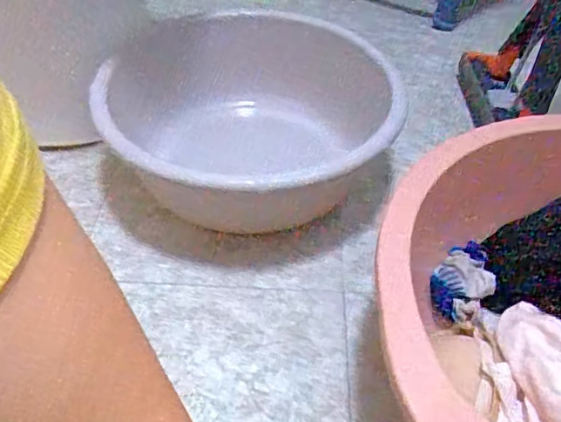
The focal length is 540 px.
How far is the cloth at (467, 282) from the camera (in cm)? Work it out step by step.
Endpoints: (485, 252), (435, 310)
True span ≈ 7.7 cm
Apparent span = √((485 − 435)² + (310 − 252)²) = 77 px
Depth = focal length × true span ÷ apparent span = 540 × 7.7 ÷ 77 = 54.0 cm
